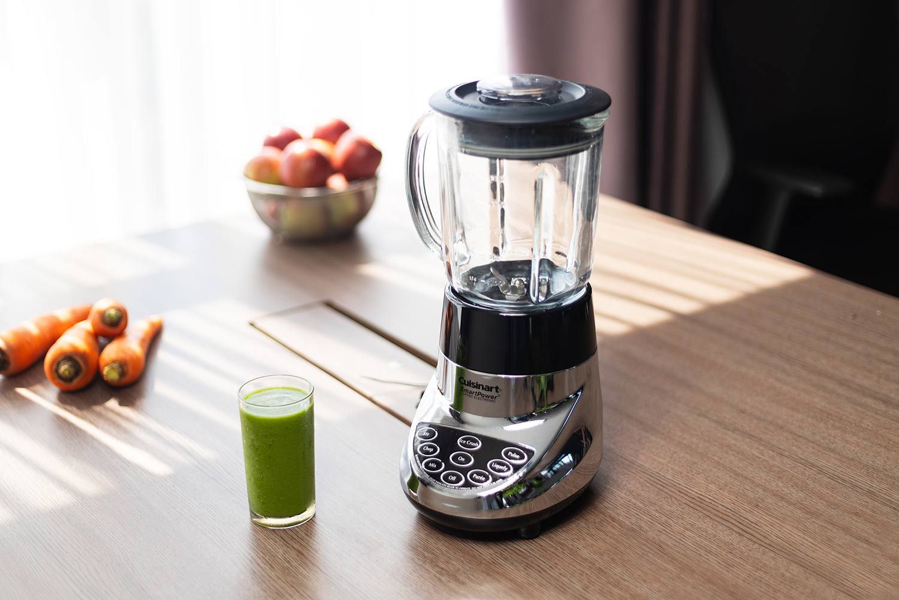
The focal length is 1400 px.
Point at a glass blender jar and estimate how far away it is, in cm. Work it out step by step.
Location: (512, 188)
Edges: (509, 310), (514, 75)
Size in the image = √((514 − 509)² + (310 − 75)²) = 235 px
True size ≈ 20.5 cm
Depth = focal length × true size / size in the image = 1400 × 20.5 / 235 = 122.1 cm
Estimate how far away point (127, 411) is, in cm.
132.7
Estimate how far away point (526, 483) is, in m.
1.125
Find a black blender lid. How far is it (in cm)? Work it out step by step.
Location: (521, 100)
Edges: (429, 102), (611, 100)
Size in the image = √((611 − 429)² + (102 − 100)²) = 182 px
True size ≈ 14.6 cm
Depth = focal length × true size / size in the image = 1400 × 14.6 / 182 = 112.3 cm
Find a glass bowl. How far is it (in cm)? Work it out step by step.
Location: (312, 208)
Edges: (255, 209), (370, 207)
Size in the image = √((370 − 255)² + (209 − 207)²) = 115 px
True size ≈ 14.3 cm
Depth = focal length × true size / size in the image = 1400 × 14.3 / 115 = 174.1 cm
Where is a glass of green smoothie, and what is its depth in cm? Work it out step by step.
Location: (278, 449)
Edges: (273, 375), (284, 526)
Size in the image = √((284 − 273)² + (526 − 375)²) = 151 px
True size ≈ 12.4 cm
Depth = focal length × true size / size in the image = 1400 × 12.4 / 151 = 115.0 cm
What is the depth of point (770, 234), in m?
2.292
